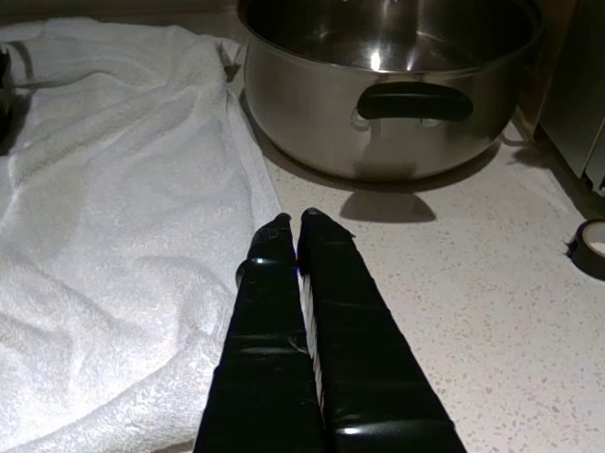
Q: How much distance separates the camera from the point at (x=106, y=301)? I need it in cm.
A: 39.5
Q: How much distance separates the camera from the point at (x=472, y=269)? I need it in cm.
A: 45.2
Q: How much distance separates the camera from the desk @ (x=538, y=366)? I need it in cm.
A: 39.0
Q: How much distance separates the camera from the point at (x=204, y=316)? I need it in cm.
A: 38.3
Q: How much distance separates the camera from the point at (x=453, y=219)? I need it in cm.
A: 49.3
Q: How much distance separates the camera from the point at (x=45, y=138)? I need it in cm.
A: 52.9
